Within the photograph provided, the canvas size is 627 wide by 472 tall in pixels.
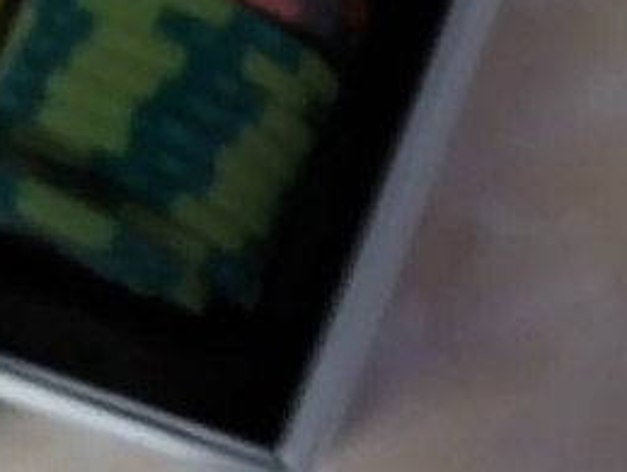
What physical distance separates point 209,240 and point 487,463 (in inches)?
2.33

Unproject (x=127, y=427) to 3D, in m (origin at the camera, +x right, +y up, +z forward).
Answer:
(-0.021, -0.022, 0.139)

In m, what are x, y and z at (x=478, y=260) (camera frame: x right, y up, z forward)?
(0.023, -0.003, 0.171)

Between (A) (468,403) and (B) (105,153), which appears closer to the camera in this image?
(B) (105,153)

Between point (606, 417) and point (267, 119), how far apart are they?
0.225ft

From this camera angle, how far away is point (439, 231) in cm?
17.1

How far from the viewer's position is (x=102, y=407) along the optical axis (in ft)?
0.46

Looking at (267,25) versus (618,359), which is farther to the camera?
(618,359)

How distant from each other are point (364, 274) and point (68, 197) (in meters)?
0.04

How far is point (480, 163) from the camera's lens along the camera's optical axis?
0.563 feet

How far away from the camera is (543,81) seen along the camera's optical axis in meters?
0.17

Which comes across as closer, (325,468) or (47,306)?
(47,306)

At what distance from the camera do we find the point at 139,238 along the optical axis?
0.13m

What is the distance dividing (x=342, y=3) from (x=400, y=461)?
66 mm

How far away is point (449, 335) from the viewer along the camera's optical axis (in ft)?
0.56

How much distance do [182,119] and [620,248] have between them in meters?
0.07

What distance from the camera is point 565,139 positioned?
0.562ft

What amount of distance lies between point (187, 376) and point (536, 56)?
7.0 cm

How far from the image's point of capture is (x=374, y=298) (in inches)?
5.48

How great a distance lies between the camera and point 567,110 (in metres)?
0.17

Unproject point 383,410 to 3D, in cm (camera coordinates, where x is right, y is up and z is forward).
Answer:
(1.0, -2.4, 17.0)
